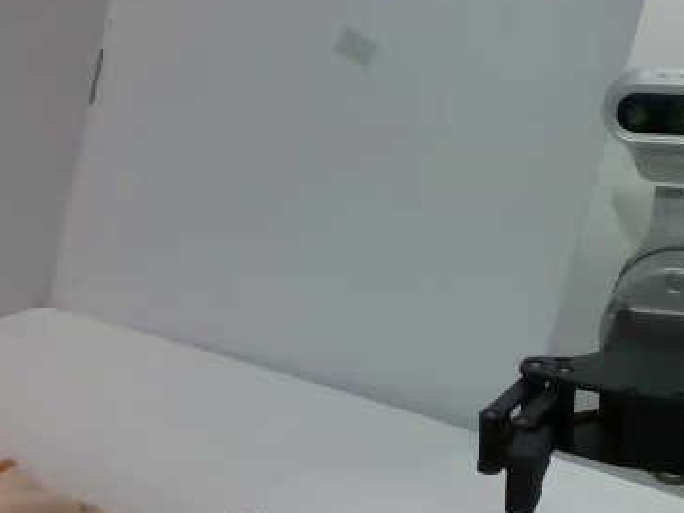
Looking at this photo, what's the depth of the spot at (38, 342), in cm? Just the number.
81.4

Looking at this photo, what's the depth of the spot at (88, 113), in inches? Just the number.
35.3

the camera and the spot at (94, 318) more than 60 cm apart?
yes

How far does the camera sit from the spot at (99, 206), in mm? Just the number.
900

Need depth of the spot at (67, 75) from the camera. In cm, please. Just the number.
85.5

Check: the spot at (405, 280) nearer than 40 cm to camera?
no

